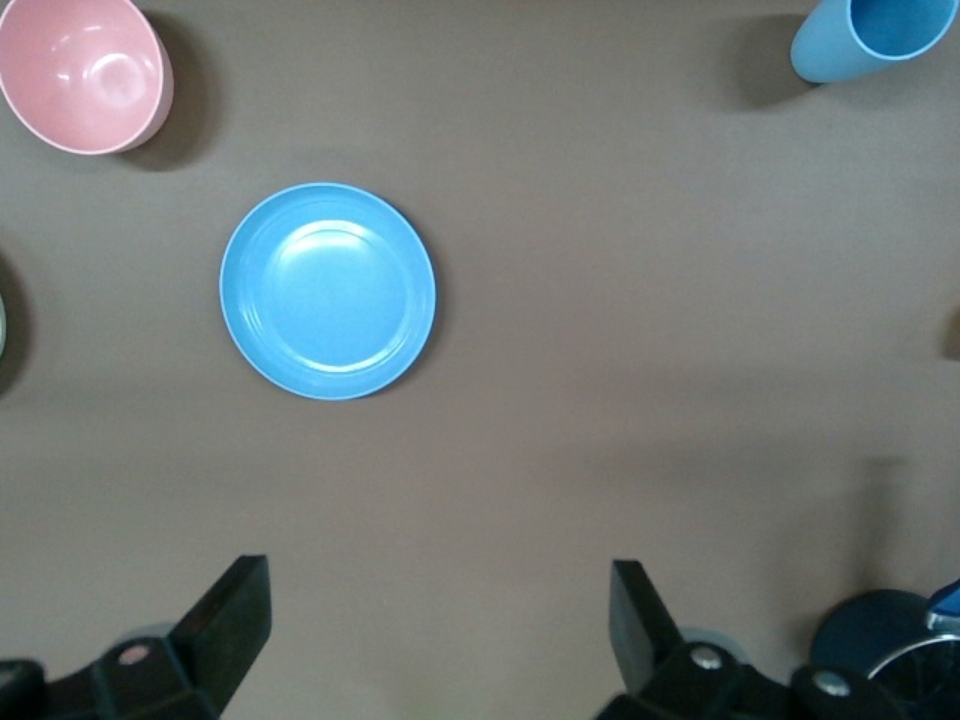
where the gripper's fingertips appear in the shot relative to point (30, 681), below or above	above
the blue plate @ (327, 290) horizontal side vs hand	left
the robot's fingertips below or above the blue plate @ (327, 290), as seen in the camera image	below
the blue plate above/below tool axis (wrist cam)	8.3 centimetres up
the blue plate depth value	55.0 centimetres
